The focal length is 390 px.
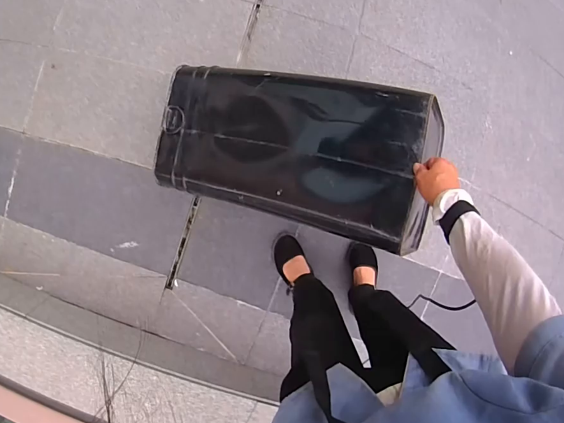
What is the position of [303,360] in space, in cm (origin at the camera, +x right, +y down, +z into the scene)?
(4.2, 22.8, 58.1)

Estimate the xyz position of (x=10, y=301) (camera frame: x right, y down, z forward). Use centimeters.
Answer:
(-80.7, 27.4, 95.3)

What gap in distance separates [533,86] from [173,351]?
4.899ft

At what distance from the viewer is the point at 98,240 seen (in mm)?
1103

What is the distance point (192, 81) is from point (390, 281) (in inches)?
30.89

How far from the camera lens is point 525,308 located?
32.2cm

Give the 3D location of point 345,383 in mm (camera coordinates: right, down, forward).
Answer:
(97, 228, 493)

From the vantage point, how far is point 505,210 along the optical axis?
3.953 ft

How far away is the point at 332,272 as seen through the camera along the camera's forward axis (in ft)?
3.697

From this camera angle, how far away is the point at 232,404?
0.999 meters

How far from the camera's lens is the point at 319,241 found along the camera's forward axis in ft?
3.765

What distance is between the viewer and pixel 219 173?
0.794 metres

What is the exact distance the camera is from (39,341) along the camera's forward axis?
0.896 meters

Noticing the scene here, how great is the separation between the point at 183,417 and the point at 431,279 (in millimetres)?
875

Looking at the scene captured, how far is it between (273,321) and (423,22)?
3.449ft

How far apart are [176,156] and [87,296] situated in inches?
24.32

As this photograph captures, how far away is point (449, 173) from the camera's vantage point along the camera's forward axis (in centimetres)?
53.9
